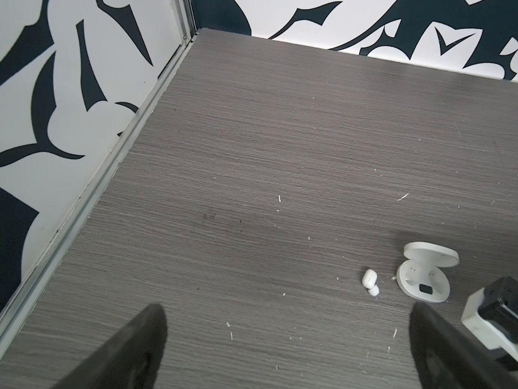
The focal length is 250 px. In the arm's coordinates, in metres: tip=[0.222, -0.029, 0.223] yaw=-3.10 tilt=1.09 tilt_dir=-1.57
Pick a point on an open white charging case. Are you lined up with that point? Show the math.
Open white charging case: pixel (423, 282)
Spot straight below the gripper: (268, 352)
Offset right in the image ≈ 0.184 m
Offset up in the image ≈ 0.062 m
Image right, in the arm's axes = (cos(yaw), sin(yaw)) = (cos(-3.10), sin(-3.10)) = (-0.999, -0.042)
Image up, in the arm's axes = (-sin(yaw), cos(yaw)) = (0.042, -0.999)
Move = offset right · image right + offset up · image up = 0.184 · (-0.999, -0.042) + 0.062 · (0.042, -0.999) = (-0.181, -0.070) m
Goal = tip + move = (0.222, -0.029) + (-0.181, -0.070) = (0.041, -0.099) m
Length of the move = √((-0.181)² + (-0.070)²) = 0.194 m
Lined up (within 0.02 m)? 0.194 ≥ 0.02, so no
